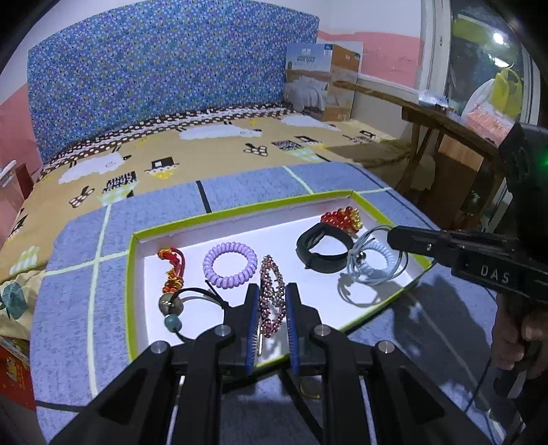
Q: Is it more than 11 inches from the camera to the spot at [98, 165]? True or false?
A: True.
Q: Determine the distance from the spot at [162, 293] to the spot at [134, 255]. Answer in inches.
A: 1.8
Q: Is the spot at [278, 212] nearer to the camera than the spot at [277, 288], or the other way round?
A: spot at [277, 288]
